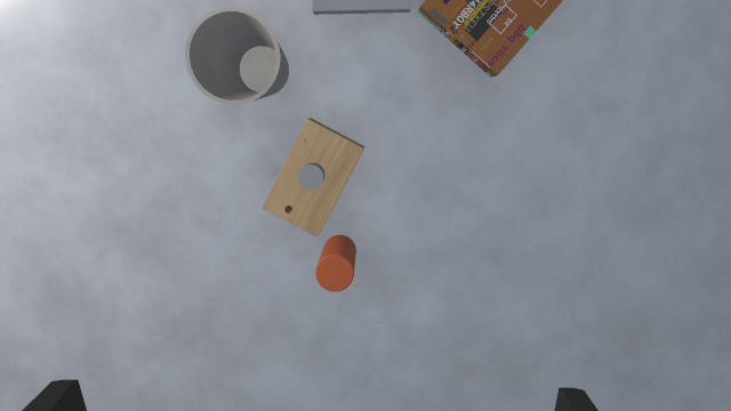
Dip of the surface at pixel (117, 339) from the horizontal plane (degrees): 0
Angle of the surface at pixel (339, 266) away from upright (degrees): 90
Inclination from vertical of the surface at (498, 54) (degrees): 90
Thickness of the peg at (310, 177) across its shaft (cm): 2.1
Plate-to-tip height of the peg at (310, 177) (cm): 1.8
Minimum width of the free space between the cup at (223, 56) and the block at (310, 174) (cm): 3.3
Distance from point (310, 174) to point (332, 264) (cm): 7.6
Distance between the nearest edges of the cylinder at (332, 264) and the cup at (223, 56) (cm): 13.2
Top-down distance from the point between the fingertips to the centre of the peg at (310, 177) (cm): 3.9
